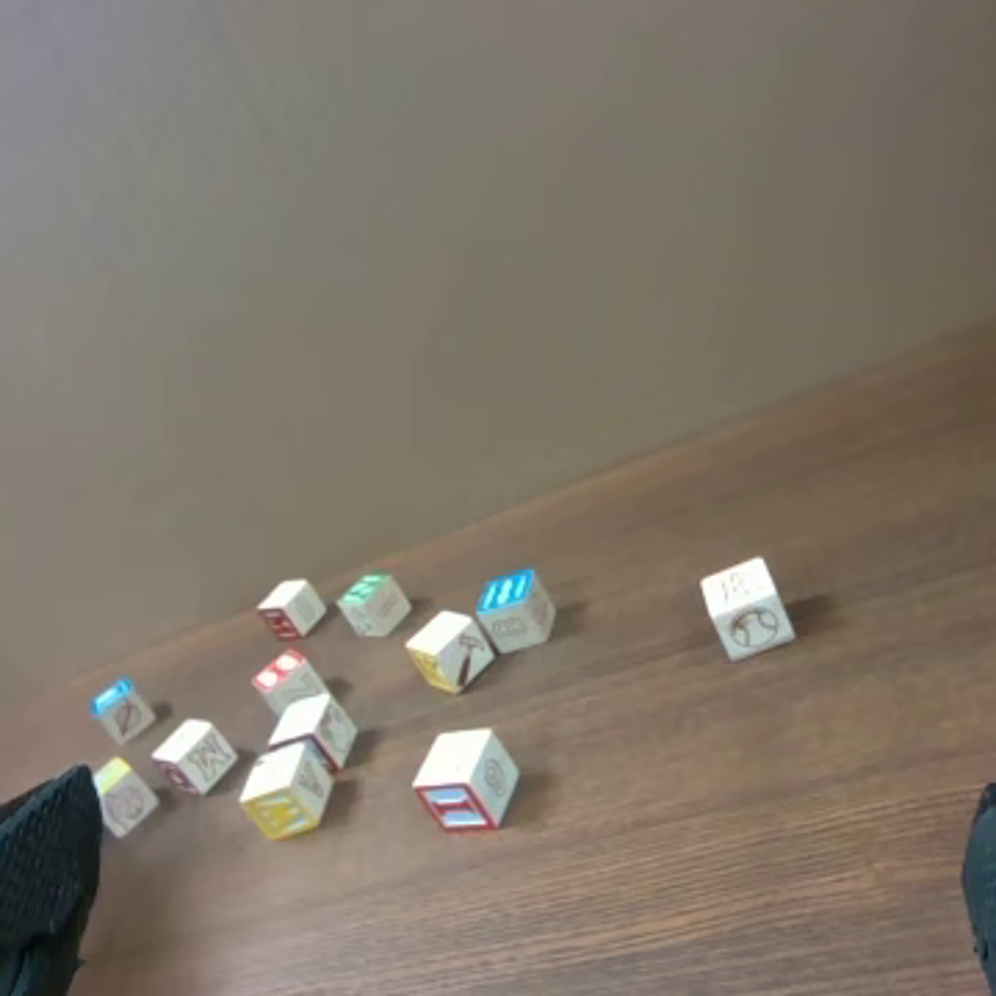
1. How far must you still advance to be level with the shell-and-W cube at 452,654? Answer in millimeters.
324
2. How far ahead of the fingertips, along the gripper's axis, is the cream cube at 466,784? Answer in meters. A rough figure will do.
0.21
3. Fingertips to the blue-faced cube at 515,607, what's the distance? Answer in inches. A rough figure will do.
15
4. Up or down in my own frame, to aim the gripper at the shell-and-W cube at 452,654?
down
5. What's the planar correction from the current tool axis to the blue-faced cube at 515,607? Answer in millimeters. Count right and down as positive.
-12, 179
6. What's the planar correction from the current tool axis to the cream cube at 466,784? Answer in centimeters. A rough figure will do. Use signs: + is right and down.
-3, 19
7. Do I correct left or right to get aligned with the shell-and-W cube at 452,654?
left
